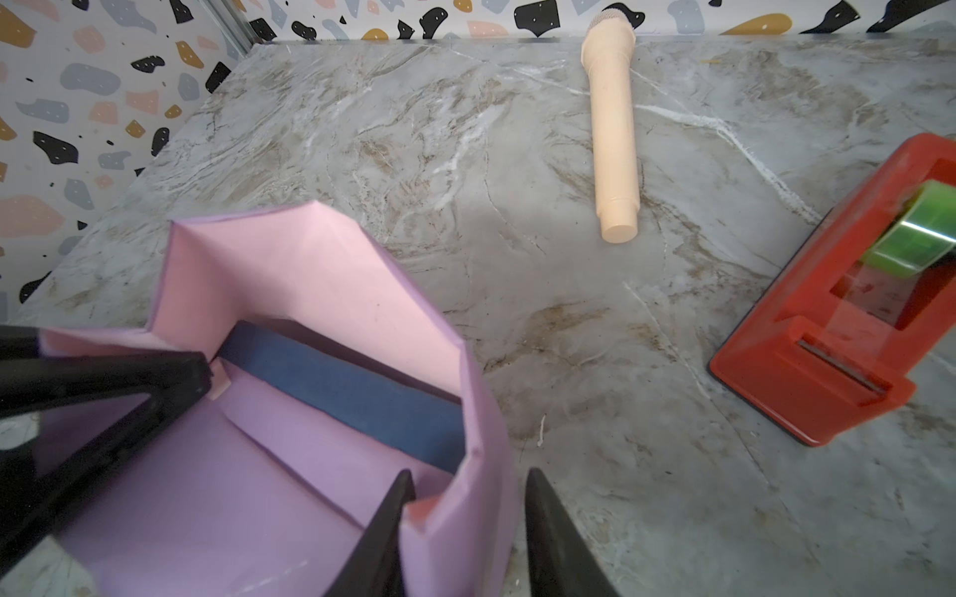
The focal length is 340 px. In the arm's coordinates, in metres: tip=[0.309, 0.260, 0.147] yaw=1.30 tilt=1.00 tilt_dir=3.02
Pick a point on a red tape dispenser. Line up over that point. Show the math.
Red tape dispenser: pixel (818, 357)
Spot straight below the gripper: (518, 493)
Error right in the image ≈ 0.145 m
Error up in the image ≈ 0.046 m
Image right, in the arm's axes = (cos(yaw), sin(yaw)) = (cos(1.30), sin(1.30)) = (0.267, 0.964)
Image up, in the arm's axes = (-sin(yaw), cos(yaw)) = (-0.964, 0.267)
Move = error right · image right + error up · image up = 0.145 · (0.267, 0.964) + 0.046 · (-0.964, 0.267) = (-0.006, 0.152) m
Target = tip + move = (0.309, 0.260) + (-0.006, 0.152) = (0.303, 0.412) m
Distance to move = √((-0.006)² + 0.152²) = 0.152 m
Lined up before moving (within 0.02 m)? 0.152 ≥ 0.02, so no
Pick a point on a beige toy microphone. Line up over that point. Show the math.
Beige toy microphone: pixel (609, 40)
Spot straight below the gripper: (518, 493)
Error right in the image ≈ 0.118 m
Error up in the image ≈ 0.339 m
Image right, in the arm's axes = (cos(yaw), sin(yaw)) = (cos(1.30), sin(1.30)) = (0.267, 0.964)
Image up, in the arm's axes = (-sin(yaw), cos(yaw)) = (-0.964, 0.267)
Move = error right · image right + error up · image up = 0.118 · (0.267, 0.964) + 0.339 · (-0.964, 0.267) = (-0.295, 0.204) m
Target = tip + move = (0.309, 0.260) + (-0.295, 0.204) = (0.014, 0.464) m
Distance to move = √((-0.295)² + 0.204²) = 0.359 m
Lined up before moving (within 0.02 m)? 0.359 ≥ 0.02, so no
